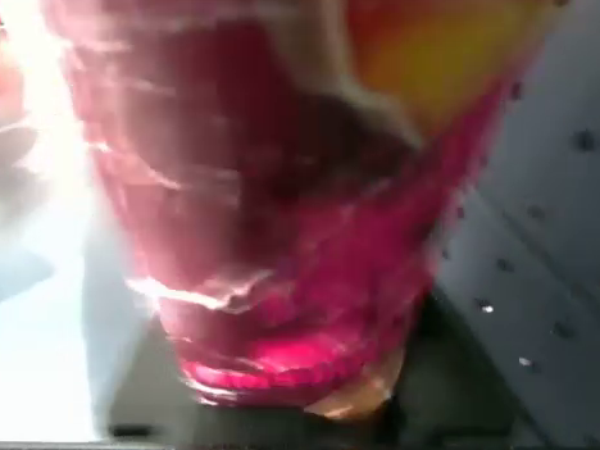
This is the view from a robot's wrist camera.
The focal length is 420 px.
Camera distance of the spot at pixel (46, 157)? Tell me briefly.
27.6 cm, roughly.
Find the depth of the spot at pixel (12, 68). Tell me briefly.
Depth: 35.4 cm.
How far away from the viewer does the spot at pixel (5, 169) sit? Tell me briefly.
Maybe 26.8 cm.
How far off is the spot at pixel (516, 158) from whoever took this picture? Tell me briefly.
Roughly 13.7 cm from the viewpoint.
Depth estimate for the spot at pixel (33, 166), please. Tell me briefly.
Estimated at 27.1 cm.
